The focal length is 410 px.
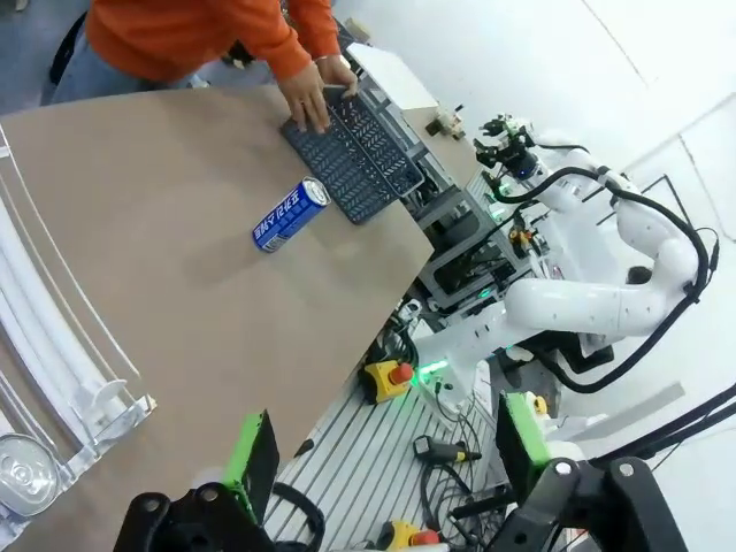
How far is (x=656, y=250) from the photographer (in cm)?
79.0

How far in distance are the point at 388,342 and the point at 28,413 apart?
2.621 feet

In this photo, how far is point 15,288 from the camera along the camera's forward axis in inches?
12.13

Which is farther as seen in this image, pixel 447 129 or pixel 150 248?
pixel 447 129

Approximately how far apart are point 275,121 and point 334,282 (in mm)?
407

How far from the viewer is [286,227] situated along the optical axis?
601 millimetres

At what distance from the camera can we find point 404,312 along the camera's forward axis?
1107 mm

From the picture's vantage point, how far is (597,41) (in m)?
3.519

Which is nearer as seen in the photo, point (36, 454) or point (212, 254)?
point (36, 454)

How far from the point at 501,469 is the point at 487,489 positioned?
0.128 m

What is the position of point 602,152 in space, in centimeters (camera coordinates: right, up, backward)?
(255.7, 164.5, -404.7)

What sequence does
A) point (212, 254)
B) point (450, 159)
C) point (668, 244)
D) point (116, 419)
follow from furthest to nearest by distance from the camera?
point (450, 159) > point (668, 244) > point (212, 254) > point (116, 419)

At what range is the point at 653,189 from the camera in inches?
154.27

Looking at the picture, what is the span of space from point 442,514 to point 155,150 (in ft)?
2.975

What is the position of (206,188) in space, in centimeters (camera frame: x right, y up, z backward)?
(-26.6, 17.1, -59.8)

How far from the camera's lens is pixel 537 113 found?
415.0 centimetres

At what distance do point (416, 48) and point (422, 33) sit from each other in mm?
203

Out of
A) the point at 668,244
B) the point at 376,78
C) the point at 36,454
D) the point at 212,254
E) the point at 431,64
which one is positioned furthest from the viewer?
the point at 431,64

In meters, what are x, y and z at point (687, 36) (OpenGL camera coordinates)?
(3.454, 2.905, -2.991)

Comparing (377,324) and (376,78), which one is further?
(376,78)

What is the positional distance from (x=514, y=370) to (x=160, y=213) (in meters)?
3.162

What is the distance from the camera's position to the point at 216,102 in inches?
28.26

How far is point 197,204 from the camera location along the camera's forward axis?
0.570 meters
